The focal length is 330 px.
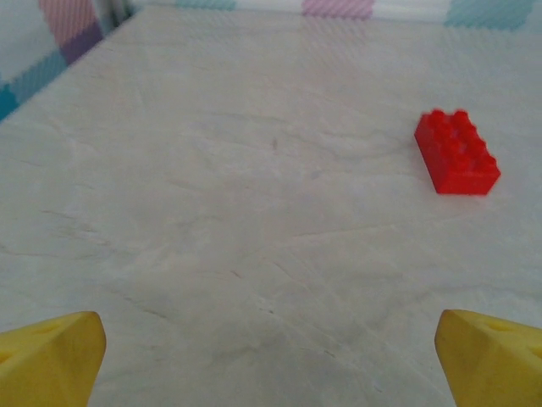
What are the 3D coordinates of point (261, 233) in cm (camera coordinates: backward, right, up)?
(-19.0, -0.3, -1.6)

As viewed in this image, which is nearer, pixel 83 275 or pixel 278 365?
pixel 278 365

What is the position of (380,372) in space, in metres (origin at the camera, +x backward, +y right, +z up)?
(-0.141, 0.049, -0.072)

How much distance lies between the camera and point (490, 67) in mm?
321

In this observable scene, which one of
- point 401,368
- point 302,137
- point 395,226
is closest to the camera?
point 401,368

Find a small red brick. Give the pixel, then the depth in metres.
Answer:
[456,153], 0.203 metres

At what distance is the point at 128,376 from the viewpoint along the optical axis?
0.140 m

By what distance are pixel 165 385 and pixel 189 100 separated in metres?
0.221

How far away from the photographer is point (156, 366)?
14.3 cm

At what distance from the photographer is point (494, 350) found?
0.071 m

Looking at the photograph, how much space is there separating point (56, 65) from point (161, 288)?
1.167 feet

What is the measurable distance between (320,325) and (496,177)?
0.463 feet

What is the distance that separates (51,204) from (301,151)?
0.547 feet

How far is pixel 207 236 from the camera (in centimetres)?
18.9

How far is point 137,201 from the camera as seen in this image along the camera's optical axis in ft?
0.679

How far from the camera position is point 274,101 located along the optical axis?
281 millimetres

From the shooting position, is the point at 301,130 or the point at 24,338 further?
the point at 301,130

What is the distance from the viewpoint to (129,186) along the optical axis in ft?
0.706
